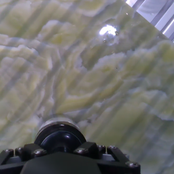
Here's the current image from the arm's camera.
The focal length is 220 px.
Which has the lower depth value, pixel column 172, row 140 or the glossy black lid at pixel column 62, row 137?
the glossy black lid at pixel column 62, row 137

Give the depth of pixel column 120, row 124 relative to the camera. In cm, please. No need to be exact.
37 cm

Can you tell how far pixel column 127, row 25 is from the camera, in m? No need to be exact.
0.37 m

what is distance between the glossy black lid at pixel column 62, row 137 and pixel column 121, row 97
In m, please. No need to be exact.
0.18 m

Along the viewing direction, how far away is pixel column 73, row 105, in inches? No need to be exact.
14 in

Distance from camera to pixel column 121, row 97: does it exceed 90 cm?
no

